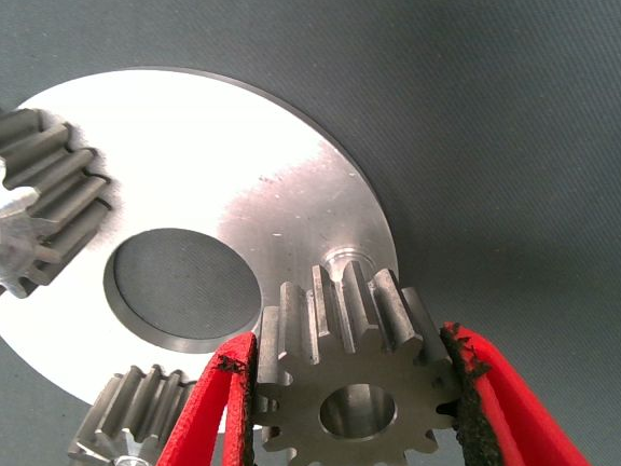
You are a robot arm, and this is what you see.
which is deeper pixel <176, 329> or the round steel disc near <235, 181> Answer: pixel <176, 329>
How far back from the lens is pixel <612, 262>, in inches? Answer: around 5.3in
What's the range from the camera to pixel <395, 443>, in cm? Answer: around 8.7cm
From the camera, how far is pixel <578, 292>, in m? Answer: around 0.139m
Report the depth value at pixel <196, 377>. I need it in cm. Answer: around 15.4cm
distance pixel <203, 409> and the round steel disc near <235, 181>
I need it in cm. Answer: around 6.3cm
